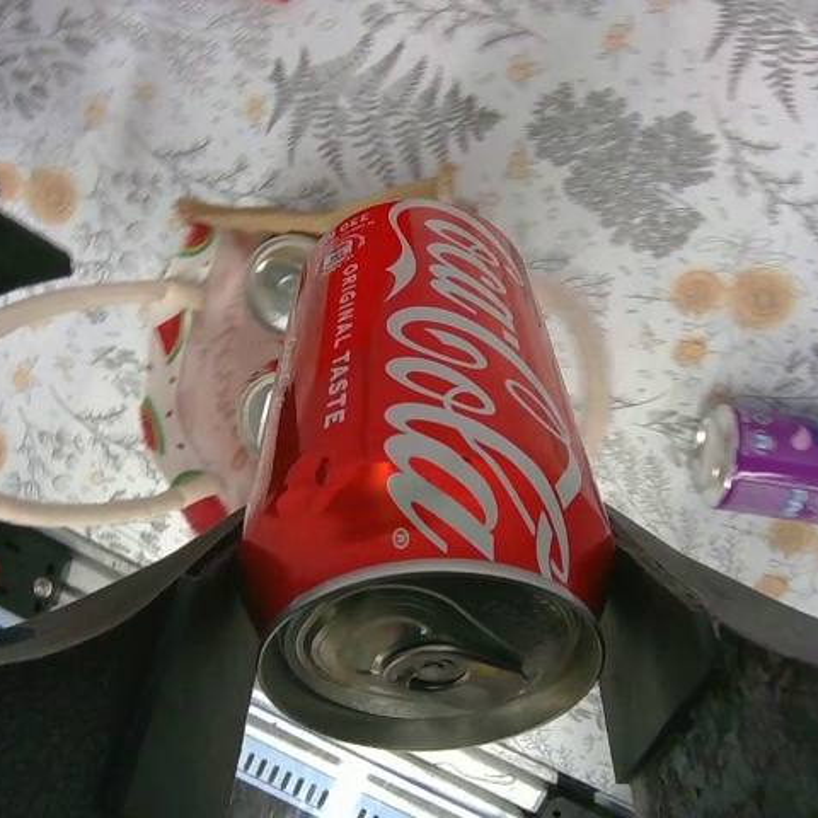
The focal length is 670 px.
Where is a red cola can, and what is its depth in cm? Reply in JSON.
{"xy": [426, 554], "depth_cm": 8.9}
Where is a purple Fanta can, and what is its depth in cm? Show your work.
Location: (771, 464)
Edges: (799, 520), (812, 420)
Span in the image = sqrt((812 - 799)**2 + (520 - 420)**2) = 101 px
Real span ~ 5.9 cm
Depth = focal length * real span / span in the image = 670 * 5.9 / 101 = 39.1 cm
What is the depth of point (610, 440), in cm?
45.5
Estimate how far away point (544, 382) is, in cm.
12.3
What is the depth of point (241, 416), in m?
0.36
